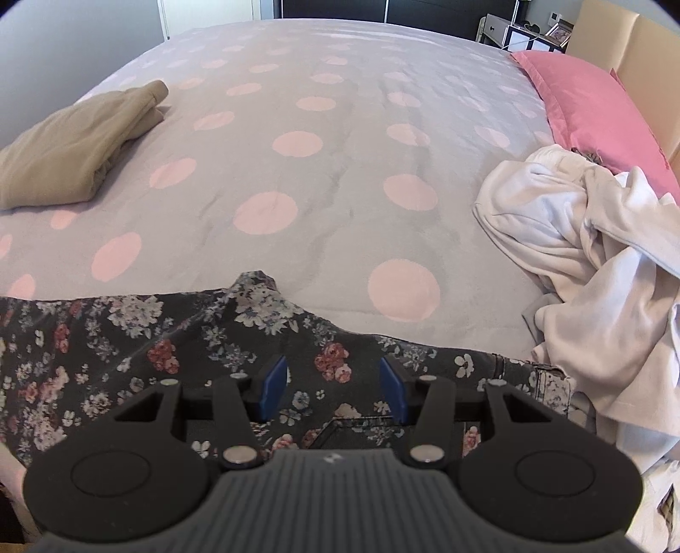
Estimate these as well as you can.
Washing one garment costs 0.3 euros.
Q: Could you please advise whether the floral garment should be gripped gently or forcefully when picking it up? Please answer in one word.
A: Gently
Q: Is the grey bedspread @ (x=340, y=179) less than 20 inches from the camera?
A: yes
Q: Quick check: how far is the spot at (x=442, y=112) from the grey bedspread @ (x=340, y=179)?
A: around 12.1 inches
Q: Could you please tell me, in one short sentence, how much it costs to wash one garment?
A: Washing one garment costs 0.3 euros.
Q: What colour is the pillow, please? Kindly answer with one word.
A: Pink
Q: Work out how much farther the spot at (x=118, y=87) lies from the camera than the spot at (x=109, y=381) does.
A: around 16.4 inches
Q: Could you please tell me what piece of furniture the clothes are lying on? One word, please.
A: Bed
